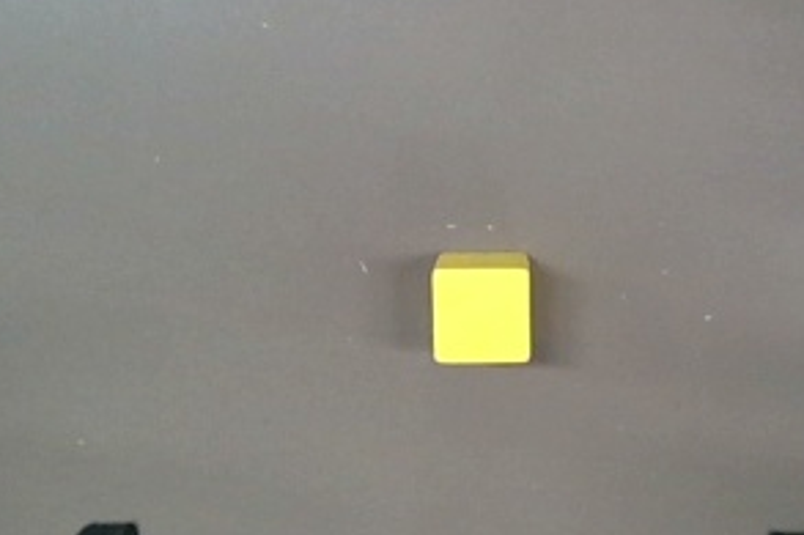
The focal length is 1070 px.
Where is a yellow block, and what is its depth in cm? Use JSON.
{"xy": [481, 292], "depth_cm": 54.1}
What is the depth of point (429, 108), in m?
0.58
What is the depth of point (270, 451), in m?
0.60
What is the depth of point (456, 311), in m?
0.54
